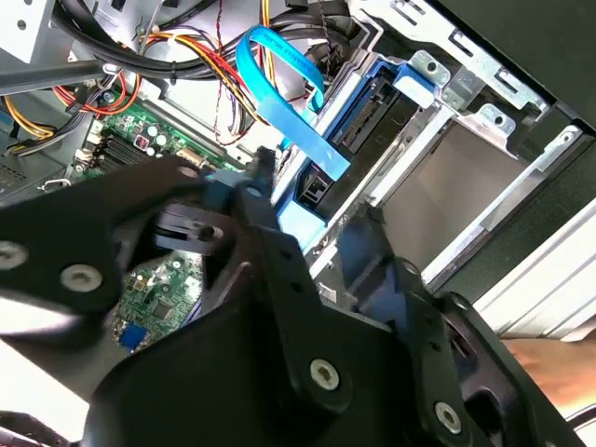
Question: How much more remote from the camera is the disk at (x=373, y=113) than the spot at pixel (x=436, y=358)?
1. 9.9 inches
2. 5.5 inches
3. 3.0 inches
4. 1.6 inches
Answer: 3. 3.0 inches

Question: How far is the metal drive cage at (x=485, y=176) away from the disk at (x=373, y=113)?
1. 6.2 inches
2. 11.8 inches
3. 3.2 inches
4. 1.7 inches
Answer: 3. 3.2 inches

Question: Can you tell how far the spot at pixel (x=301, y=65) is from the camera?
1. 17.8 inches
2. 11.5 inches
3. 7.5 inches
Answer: 3. 7.5 inches

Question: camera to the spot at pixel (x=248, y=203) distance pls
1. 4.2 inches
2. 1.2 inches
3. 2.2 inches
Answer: 1. 4.2 inches

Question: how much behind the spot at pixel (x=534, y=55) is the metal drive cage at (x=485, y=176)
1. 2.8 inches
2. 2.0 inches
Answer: 1. 2.8 inches

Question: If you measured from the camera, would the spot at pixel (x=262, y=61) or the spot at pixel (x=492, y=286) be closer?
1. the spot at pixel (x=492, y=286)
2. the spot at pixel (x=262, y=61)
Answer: 1. the spot at pixel (x=492, y=286)

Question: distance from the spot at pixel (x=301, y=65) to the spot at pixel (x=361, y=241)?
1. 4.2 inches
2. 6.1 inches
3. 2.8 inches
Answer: 1. 4.2 inches

